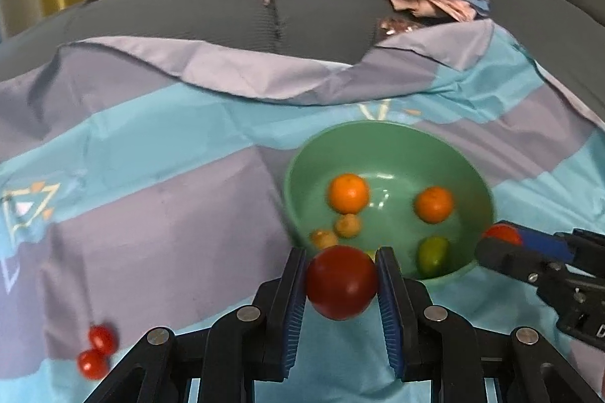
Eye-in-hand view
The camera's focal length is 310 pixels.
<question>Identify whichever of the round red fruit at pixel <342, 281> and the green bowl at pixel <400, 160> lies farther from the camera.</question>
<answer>green bowl</answer>
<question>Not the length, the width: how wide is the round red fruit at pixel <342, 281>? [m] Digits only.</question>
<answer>0.027</answer>
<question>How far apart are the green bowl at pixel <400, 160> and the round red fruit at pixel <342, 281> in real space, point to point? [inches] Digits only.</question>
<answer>11.1</answer>
